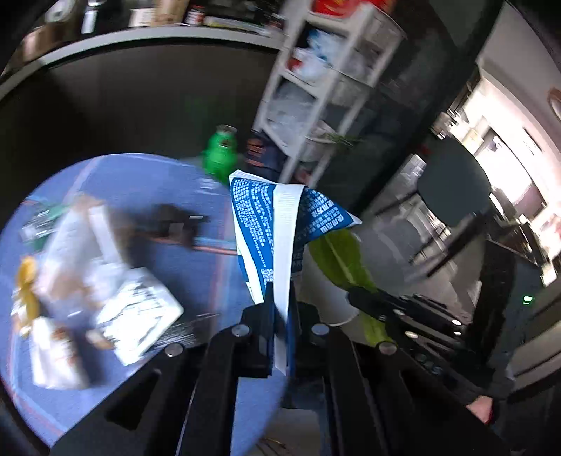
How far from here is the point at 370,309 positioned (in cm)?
15.2

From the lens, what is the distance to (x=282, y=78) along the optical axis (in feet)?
2.545

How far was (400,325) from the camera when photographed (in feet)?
0.417

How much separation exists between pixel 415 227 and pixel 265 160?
1673mm

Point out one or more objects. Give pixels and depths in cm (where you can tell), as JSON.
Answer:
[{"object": "yellow scrap", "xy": [27, 293]}, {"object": "round blue table", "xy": [147, 182], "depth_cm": 31.3}, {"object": "leaf", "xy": [342, 260]}]

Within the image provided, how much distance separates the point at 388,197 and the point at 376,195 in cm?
119.3

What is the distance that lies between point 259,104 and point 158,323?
118.2 cm

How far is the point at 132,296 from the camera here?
182 mm

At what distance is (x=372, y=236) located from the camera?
4.673 feet

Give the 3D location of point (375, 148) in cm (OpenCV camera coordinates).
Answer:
(37.4, -33.6, 74.5)

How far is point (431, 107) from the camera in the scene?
1.667 feet

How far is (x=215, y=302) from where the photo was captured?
24.9 cm

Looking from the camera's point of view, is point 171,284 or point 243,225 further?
point 171,284

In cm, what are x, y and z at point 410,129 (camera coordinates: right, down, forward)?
(46.1, -36.9, 60.1)

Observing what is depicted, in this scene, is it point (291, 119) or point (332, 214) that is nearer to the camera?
point (332, 214)

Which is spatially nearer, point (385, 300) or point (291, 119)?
point (385, 300)

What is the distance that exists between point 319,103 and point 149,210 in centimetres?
63.9

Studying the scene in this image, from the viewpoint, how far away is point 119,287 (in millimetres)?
182
